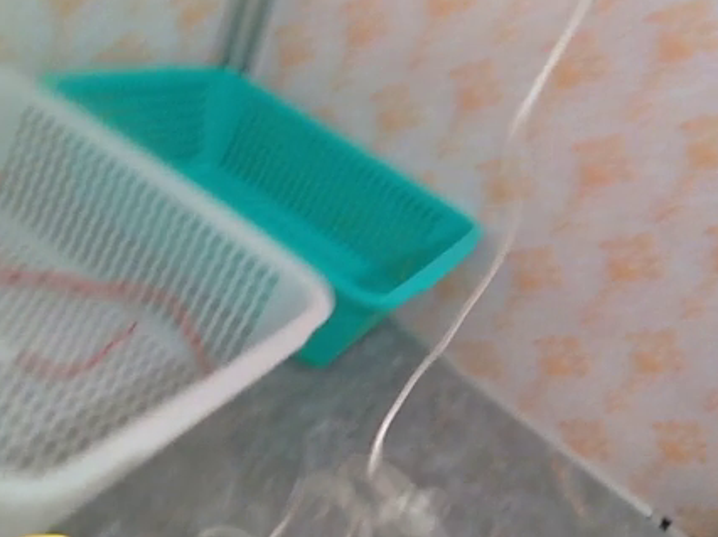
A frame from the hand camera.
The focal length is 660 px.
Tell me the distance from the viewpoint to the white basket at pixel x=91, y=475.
272mm

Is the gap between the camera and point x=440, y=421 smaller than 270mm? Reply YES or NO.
NO

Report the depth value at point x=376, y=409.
539mm

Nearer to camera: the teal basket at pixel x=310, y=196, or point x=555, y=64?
Point x=555, y=64

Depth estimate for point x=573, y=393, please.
659mm

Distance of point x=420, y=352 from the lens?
635mm

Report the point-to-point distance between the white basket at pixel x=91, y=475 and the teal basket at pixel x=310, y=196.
498mm

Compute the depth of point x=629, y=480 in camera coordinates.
644mm

